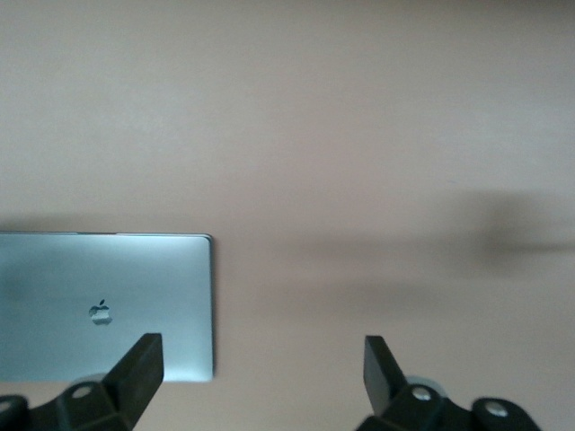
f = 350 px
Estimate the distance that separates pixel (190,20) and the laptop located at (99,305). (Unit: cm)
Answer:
roughly 39.9 centimetres
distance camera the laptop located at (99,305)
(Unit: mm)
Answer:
roughly 475 millimetres
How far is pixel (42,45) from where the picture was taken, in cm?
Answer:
roughly 43.7 centimetres
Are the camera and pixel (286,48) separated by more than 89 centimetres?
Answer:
no
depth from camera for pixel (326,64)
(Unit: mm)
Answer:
roughly 451 millimetres
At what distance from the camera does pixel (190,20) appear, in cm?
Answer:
roughly 43.9 centimetres
